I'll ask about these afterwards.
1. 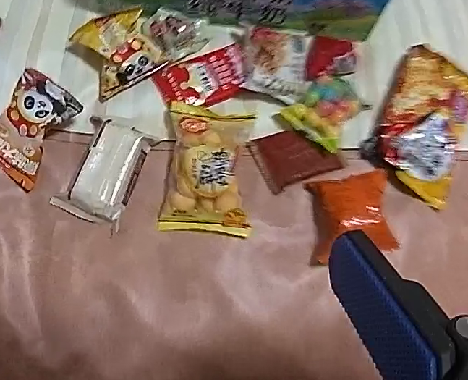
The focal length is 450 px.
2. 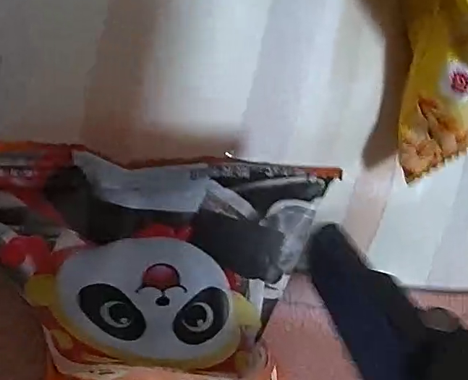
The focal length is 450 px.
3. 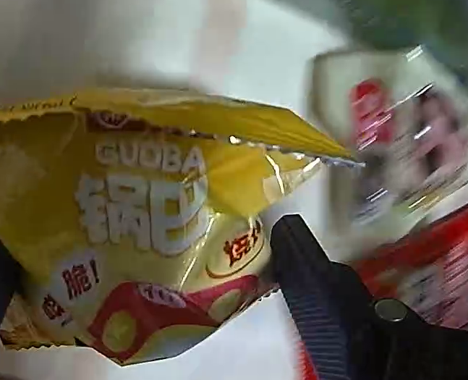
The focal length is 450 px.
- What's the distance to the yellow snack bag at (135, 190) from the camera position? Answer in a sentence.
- The camera is 0.080 m from the yellow snack bag at (135, 190).
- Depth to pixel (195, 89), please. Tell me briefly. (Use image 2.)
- Around 0.102 m.
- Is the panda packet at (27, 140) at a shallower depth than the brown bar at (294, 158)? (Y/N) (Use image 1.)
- Y.
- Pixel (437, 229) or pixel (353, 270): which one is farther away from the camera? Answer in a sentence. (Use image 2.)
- It's pixel (437, 229).
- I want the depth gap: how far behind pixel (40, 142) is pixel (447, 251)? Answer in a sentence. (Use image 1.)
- Pixel (447, 251) sits 0.064 m further back.
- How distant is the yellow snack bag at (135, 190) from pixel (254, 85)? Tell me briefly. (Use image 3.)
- approx 0.061 m
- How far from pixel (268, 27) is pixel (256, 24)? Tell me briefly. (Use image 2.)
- roughly 0.003 m
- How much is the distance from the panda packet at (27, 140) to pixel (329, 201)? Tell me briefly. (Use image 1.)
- About 0.296 m.
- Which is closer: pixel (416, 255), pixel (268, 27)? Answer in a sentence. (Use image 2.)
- It looks like pixel (268, 27) is nearer.
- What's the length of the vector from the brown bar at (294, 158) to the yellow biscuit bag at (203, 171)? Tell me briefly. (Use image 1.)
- About 0.098 m.
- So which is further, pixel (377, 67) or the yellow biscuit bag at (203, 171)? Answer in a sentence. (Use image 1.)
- Pixel (377, 67) sits farther back.
